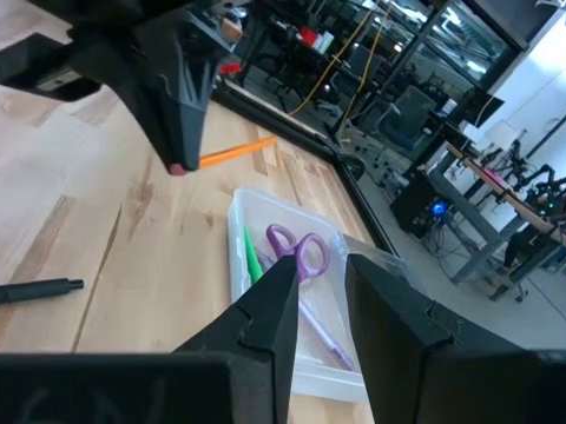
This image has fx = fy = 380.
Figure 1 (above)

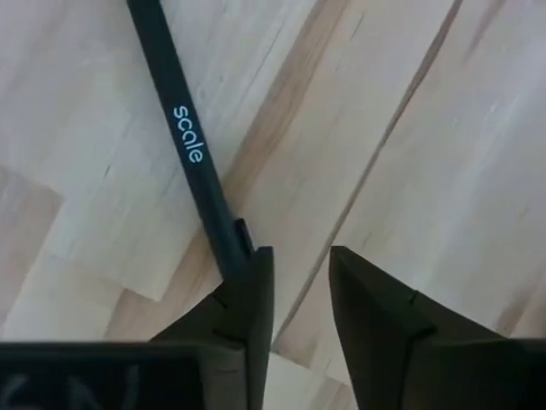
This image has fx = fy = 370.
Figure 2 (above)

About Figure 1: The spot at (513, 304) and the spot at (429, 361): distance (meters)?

~3.959 m

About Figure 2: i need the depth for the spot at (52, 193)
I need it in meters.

~0.119 m

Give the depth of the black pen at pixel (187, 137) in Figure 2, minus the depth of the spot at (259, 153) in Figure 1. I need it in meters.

-0.497 m

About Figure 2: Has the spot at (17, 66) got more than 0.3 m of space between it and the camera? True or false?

false

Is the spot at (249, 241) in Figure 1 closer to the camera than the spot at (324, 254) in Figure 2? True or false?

false

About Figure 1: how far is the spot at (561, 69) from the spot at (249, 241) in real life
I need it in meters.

~4.704 m

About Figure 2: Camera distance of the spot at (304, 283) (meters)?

~0.133 m

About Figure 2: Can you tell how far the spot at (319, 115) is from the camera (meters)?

~0.128 m

